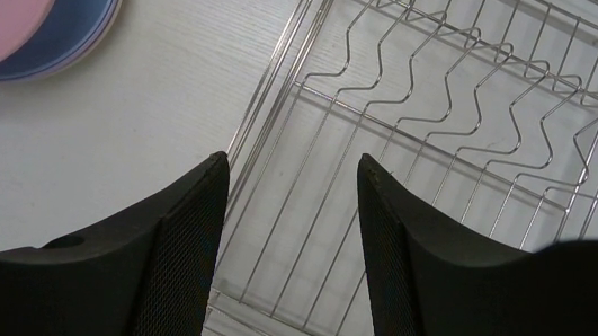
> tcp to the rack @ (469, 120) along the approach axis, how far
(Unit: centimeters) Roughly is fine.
18 cm
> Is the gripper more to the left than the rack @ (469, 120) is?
yes
